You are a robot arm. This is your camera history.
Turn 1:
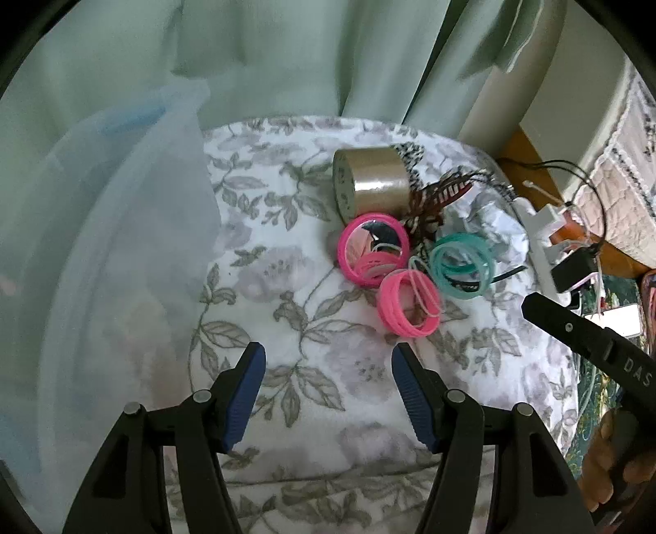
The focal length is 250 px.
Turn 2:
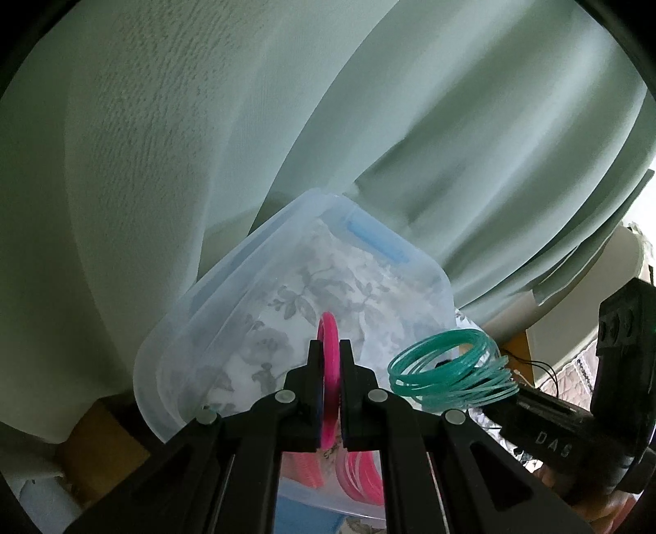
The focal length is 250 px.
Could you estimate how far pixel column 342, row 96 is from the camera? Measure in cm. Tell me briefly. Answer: Roughly 28.5 centimeters from the viewpoint.
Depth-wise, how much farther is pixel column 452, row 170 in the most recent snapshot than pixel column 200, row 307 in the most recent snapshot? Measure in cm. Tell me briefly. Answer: Roughly 24.2 centimeters farther from the camera.
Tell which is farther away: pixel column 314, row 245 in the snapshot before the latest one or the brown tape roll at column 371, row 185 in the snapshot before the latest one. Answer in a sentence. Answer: Pixel column 314, row 245 in the snapshot before the latest one is further away.
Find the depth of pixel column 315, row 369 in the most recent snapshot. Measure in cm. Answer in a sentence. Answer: It's about 9.5 centimeters away.
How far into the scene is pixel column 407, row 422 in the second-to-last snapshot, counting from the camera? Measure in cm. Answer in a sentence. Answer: The camera is 18.6 centimeters from pixel column 407, row 422 in the second-to-last snapshot.
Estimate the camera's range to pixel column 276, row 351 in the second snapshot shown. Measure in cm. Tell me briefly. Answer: Looks like 30.8 centimeters.
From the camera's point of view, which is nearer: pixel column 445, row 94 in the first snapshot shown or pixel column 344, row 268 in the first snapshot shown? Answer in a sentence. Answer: That would be pixel column 344, row 268 in the first snapshot shown.
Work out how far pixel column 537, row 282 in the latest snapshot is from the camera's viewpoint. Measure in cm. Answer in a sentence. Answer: I'd say 46.1 centimeters.
